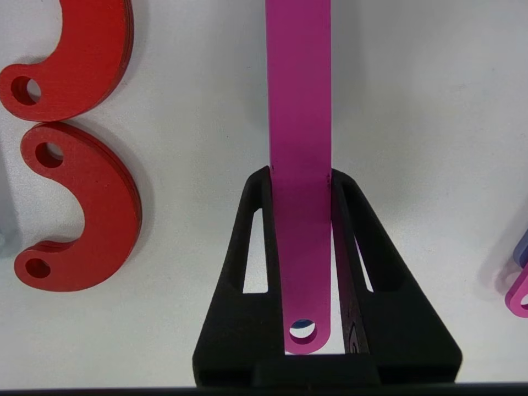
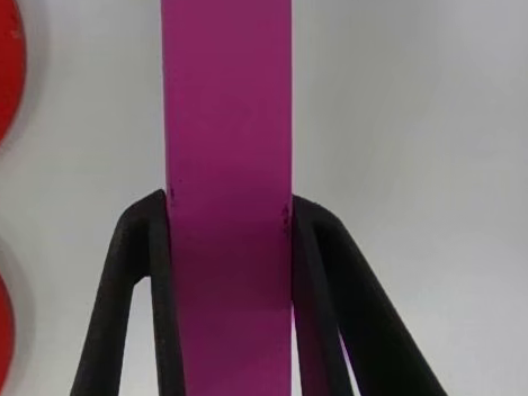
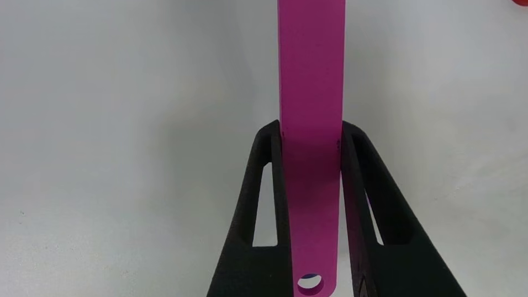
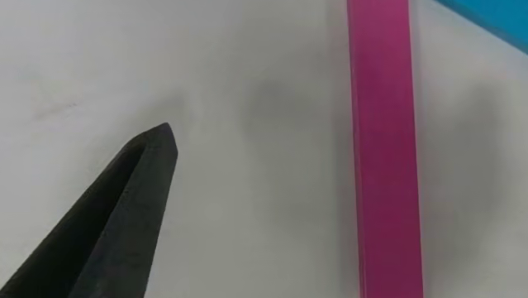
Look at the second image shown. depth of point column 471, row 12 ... 191 millimetres
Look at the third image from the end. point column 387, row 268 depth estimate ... 200 millimetres
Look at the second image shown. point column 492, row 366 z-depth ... 211 millimetres
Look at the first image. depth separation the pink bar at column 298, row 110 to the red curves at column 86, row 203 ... 27 millimetres
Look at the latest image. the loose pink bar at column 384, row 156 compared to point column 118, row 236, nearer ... point column 118, row 236
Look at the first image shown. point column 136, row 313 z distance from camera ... 165 millimetres
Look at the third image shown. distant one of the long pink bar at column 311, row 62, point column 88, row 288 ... point column 88, row 288
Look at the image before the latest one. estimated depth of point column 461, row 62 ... 156 millimetres
